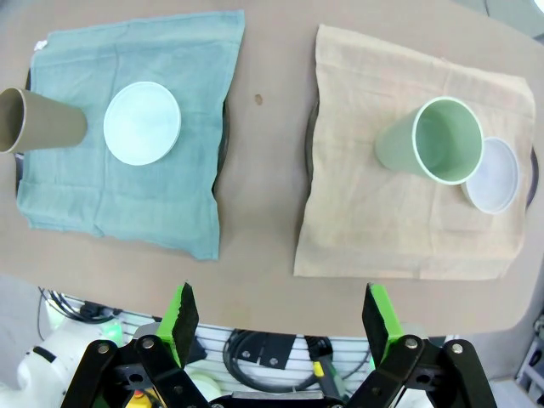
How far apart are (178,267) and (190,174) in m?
0.147

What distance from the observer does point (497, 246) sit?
16.98 inches

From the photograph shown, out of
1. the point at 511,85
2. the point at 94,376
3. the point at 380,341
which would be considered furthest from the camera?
the point at 511,85

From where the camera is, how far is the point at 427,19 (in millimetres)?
394

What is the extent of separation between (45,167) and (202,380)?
1.801ft

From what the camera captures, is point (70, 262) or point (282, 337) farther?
point (282, 337)

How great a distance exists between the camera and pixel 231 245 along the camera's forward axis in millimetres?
455

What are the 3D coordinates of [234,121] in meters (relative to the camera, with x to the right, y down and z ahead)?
(-0.060, -0.128, 0.428)

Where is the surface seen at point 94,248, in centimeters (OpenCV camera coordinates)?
(-30.9, 6.5, 46.1)

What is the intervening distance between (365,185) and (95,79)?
457mm

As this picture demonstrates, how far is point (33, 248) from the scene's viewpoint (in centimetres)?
46.3

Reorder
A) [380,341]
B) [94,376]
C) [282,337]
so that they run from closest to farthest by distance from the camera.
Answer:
1. [94,376]
2. [380,341]
3. [282,337]

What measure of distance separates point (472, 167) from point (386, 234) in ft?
0.599

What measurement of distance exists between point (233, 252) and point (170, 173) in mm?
149

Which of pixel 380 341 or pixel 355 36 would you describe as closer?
pixel 380 341

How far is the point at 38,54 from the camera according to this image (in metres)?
0.385

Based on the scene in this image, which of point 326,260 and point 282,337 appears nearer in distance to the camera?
point 326,260

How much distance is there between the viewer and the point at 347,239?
42.8cm

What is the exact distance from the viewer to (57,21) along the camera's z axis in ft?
1.297

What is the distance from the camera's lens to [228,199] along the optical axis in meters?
0.445

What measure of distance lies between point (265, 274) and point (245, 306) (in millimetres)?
63

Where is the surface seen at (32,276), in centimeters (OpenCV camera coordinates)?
(-48.9, 13.3, 47.3)

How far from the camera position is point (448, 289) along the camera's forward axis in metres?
0.463
